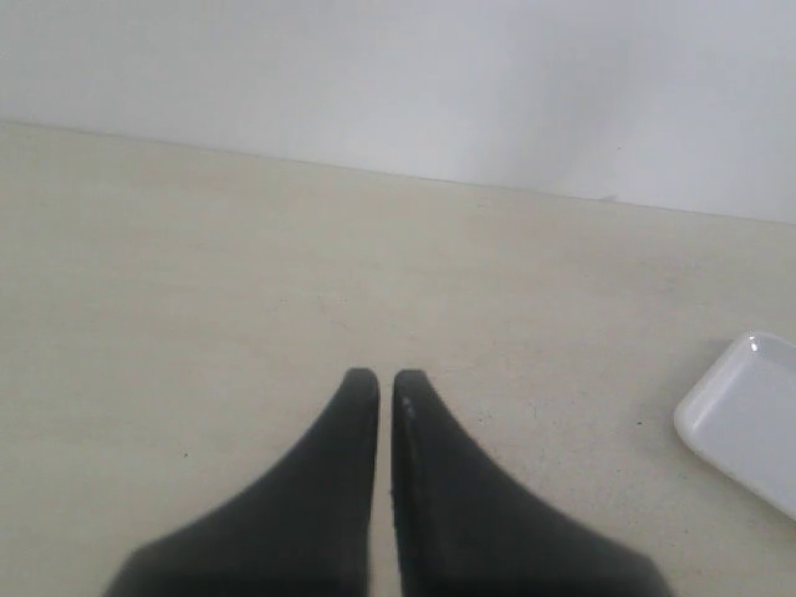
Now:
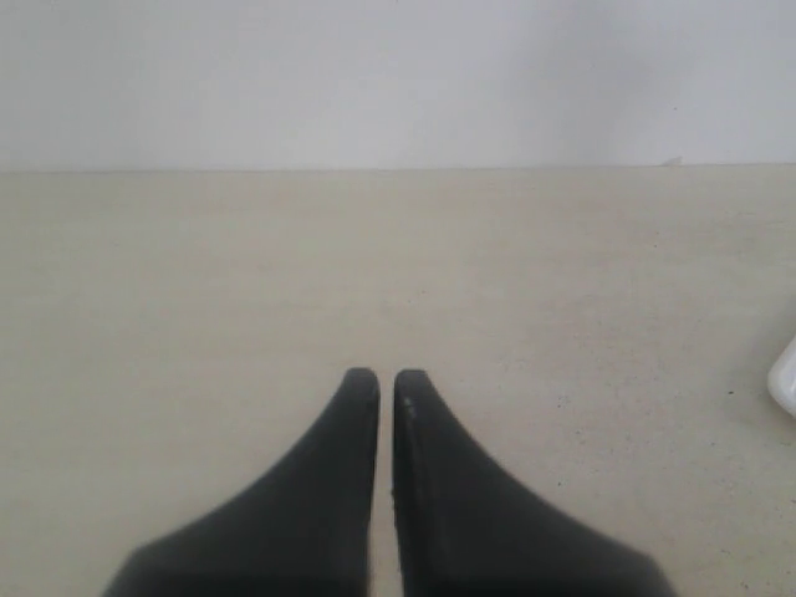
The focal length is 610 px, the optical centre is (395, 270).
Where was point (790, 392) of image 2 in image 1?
[693, 428]
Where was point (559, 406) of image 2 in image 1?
[480, 420]
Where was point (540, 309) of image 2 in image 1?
[472, 323]
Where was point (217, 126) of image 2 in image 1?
[165, 96]
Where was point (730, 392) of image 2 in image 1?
[639, 423]
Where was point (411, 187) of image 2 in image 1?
[359, 187]
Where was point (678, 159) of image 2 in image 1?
[614, 197]
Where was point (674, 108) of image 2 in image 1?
[617, 148]
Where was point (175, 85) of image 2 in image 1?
[127, 47]
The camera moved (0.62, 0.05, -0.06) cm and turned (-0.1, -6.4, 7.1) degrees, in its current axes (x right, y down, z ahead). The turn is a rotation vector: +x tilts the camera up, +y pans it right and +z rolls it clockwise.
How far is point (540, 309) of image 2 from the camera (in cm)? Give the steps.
In image 1: (472, 323)
Lens distortion: small
Corrected for the turn = (472, 323) rotated by (0.1, 6.4, -7.1) degrees = (548, 309)
Parallax in x = 548 - 540 = 8 px, too small to triangulate
Depth ≈ 45.7 cm
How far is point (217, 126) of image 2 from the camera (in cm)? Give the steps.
In image 1: (165, 96)
Lens distortion: small
Corrected for the turn = (165, 96) rotated by (0.1, 6.4, -7.1) degrees = (221, 126)
Parallax in x = 221 - 217 = 4 px, too small to triangulate
Depth ≈ 63.4 cm
